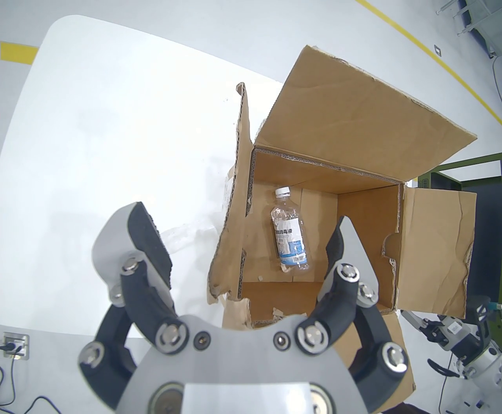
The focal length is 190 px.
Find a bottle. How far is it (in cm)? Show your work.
Position in the image: (288, 224)
Endpoints: (280, 188), (296, 268)
Size in pixels = sqrt((296 - 280)^2 + (268 - 188)^2) = 82 px
True size: about 17.5 cm
Depth = focal length * true size / size in pixels = 190 * 17.5 / 82 = 40.5 cm
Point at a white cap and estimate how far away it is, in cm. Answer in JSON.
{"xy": [283, 191], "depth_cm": 40.6}
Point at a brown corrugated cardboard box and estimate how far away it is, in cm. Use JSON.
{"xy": [340, 137], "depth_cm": 23.1}
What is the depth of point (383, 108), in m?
0.19
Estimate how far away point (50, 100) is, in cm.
30.6
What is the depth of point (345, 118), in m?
0.20
